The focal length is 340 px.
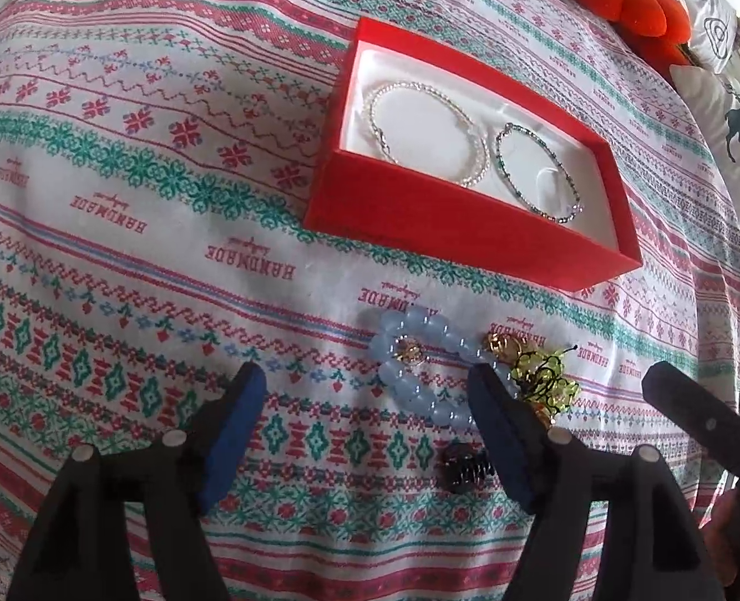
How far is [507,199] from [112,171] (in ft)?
0.591

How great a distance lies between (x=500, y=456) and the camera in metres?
0.082

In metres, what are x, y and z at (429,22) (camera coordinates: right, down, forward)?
(0.044, -0.200, 0.184)

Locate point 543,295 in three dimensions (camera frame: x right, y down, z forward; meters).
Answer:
(0.099, -0.002, 0.178)

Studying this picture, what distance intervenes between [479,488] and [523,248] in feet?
0.380

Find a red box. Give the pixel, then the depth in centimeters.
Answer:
[456, 232], 13.6 centimeters

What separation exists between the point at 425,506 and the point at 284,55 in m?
0.250

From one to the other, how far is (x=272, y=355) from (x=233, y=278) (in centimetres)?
3.4

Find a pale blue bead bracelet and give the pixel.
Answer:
[417,370]

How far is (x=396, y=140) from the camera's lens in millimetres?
128

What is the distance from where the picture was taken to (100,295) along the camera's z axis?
104 mm

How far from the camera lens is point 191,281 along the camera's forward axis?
12.2cm

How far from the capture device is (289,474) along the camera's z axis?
0.115 metres

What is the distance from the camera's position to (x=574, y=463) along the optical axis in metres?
0.064

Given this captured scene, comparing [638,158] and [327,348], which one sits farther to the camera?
[638,158]

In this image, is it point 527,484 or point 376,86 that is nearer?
point 527,484

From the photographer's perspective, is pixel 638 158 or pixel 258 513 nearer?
pixel 258 513

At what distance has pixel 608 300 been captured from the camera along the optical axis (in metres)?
0.200

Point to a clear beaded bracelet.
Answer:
[428,127]

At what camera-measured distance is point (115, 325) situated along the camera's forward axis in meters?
0.106

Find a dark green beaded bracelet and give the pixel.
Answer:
(539, 171)
